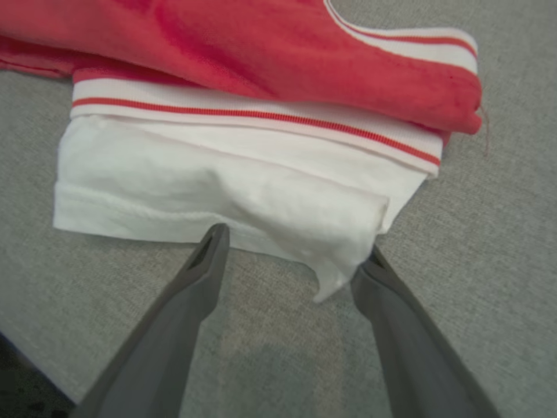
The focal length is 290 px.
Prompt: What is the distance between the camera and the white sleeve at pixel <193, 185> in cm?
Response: around 10.2 centimetres

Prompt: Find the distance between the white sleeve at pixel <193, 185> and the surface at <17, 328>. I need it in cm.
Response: around 10.2 centimetres

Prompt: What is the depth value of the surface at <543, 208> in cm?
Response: around 12.0 centimetres

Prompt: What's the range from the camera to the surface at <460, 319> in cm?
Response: around 10.8 centimetres

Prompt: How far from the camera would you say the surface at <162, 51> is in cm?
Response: around 11.4 centimetres

